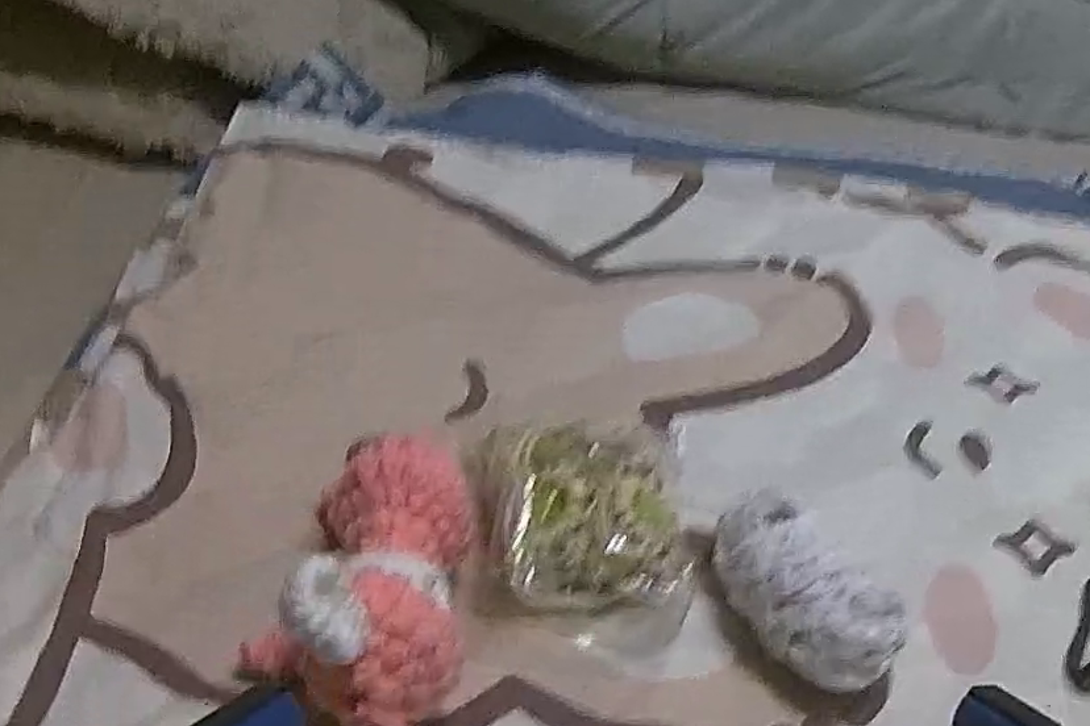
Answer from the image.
Q1. Gust hitting the grey-white yarn roll on its outward-facing side: would it move left or right in the photo?
a. left
b. right
A1. a.

Q2. Measuring x from the photo's centre, increasing to the left, is the grey-white yarn roll's horizontal error negative or positive?
a. positive
b. negative
A2. b.

